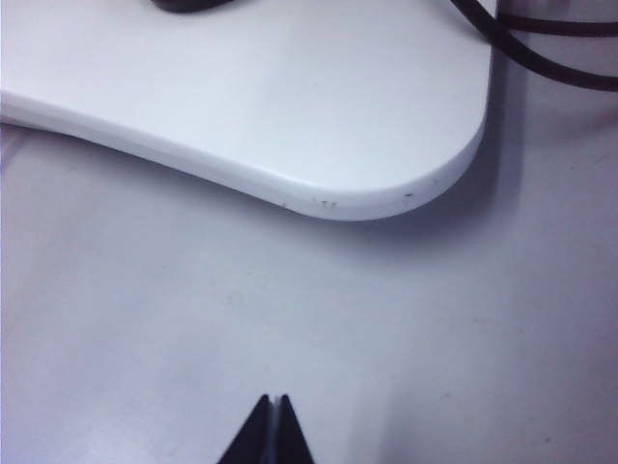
which is deeper the spot at (x=316, y=206) or the spot at (x=366, y=223) Answer: spot at (x=366, y=223)
The spot at (x=280, y=193) is how far from the camera? [cm] A rough figure will do. Leave out the unit. Answer: 15
The spot at (x=40, y=283) nearer to the lens than the spot at (x=320, y=388)? Answer: no
What depth would a depth sensor at the camera report for the spot at (x=310, y=250)? [cm] A rough figure will do. Leave out the unit. Answer: 19
